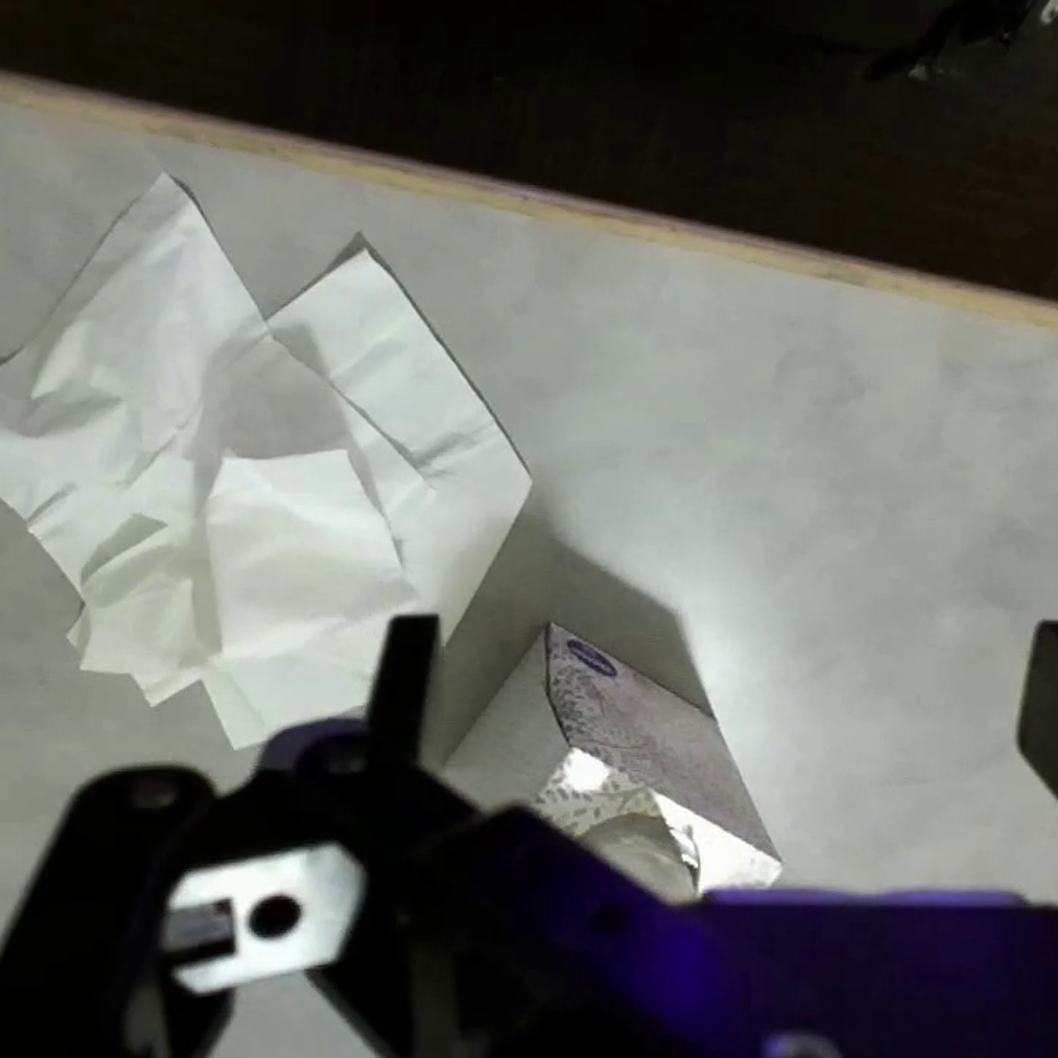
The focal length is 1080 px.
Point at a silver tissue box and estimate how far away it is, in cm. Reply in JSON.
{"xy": [588, 747], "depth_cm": 44.6}
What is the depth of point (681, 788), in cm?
46.7
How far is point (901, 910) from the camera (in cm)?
9.6
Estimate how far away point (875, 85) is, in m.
1.225
